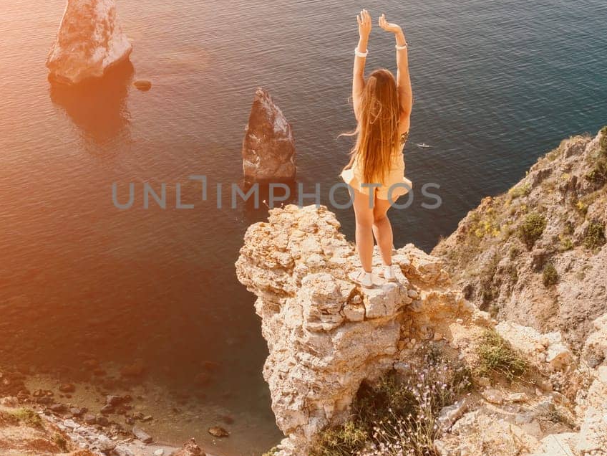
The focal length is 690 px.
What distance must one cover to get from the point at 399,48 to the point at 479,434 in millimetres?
6263

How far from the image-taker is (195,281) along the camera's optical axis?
2177 inches

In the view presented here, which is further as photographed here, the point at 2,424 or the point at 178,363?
the point at 178,363

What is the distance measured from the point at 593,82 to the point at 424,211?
30349 mm

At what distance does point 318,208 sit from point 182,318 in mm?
35312

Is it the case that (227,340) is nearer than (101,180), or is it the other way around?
(227,340)

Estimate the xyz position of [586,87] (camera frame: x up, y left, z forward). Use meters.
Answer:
(15.50, -31.02, 76.95)

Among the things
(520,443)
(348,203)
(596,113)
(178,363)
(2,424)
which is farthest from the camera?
(596,113)

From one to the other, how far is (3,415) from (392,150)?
3419 cm

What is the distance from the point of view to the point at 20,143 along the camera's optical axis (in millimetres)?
74180

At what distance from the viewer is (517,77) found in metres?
79.7

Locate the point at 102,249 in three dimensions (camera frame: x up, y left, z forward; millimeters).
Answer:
(-1785, 17186, 58864)

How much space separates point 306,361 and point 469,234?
39568 mm

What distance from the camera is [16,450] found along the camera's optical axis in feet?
113

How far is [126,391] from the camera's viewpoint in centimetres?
4606

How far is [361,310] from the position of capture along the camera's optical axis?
1229 centimetres

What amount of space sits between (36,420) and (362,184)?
33634 mm

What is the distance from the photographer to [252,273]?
1768cm

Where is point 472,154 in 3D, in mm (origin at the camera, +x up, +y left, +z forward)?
(7174, -16317, 67918)

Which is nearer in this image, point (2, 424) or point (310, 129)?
point (2, 424)

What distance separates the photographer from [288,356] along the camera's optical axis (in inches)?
534

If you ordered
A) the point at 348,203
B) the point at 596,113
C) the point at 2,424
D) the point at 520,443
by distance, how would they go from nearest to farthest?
1. the point at 520,443
2. the point at 2,424
3. the point at 348,203
4. the point at 596,113

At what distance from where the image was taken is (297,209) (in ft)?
62.1
